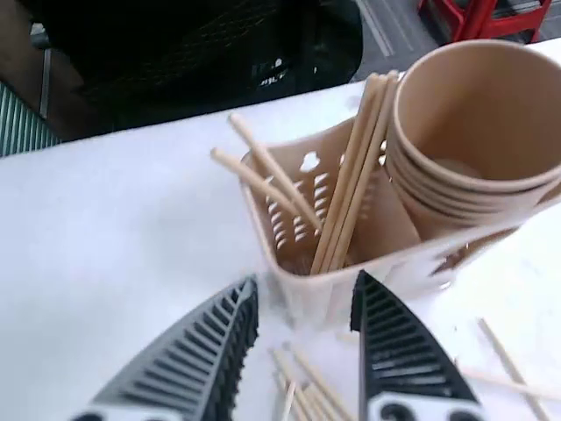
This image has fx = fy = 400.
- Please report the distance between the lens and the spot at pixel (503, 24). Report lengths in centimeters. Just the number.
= 131.5
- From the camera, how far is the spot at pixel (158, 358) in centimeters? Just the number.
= 8.9
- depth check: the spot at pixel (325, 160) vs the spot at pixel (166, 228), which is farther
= spot at pixel (166, 228)
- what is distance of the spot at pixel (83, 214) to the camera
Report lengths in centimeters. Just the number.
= 33.4
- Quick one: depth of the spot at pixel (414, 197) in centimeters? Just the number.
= 17.5
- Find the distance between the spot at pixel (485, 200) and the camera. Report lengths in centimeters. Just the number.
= 15.3
